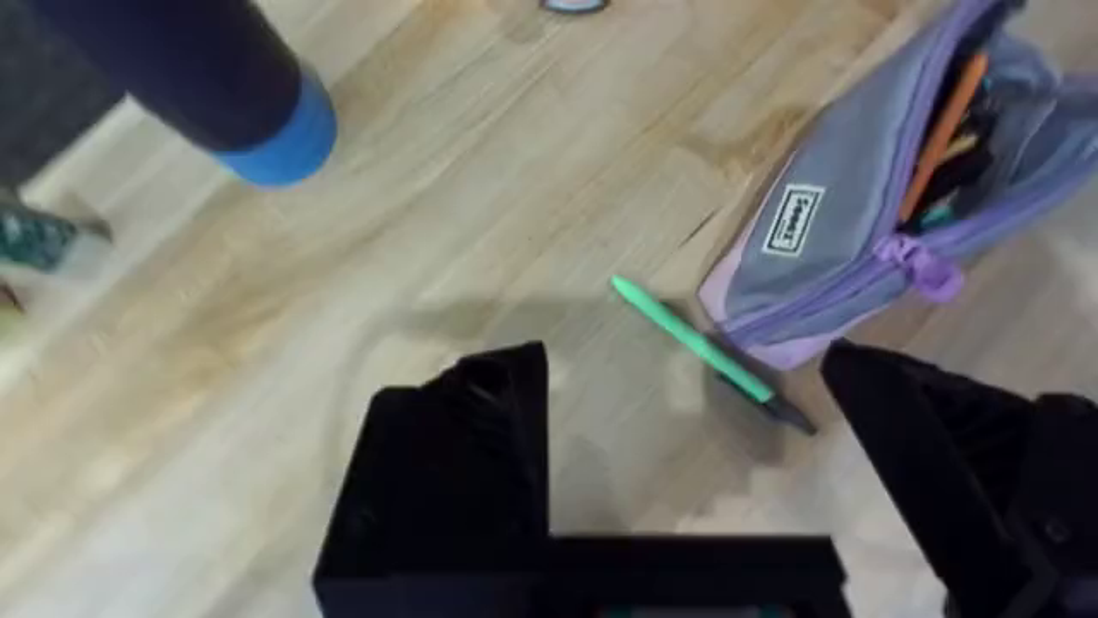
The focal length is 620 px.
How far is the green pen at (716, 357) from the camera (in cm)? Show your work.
Physical size: about 14.5 cm
Opposite edges: (613, 276), (811, 433)
Apparent size = sqrt((811 - 613)^2 + (433 - 276)^2) = 253 px
Distance = focal length * physical size / apparent size = 620 * 14.5 / 253 = 35.5 cm
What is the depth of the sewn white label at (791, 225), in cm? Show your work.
Physical size: about 3.9 cm
Opposite edges: (780, 254), (807, 185)
Apparent size = sqrt((807 - 780)^2 + (254 - 185)^2) = 74 px
Distance = focal length * physical size / apparent size = 620 * 3.9 / 74 = 32.7 cm
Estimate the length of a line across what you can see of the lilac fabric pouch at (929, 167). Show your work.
Physical size: about 22.7 cm
Opposite edges: (730, 339), (1047, 66)
Apparent size = sqrt((1047 - 730)^2 + (339 - 66)^2) = 418 px
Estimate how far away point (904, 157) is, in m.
0.286
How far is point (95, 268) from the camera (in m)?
0.375
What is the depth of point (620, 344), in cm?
37.1
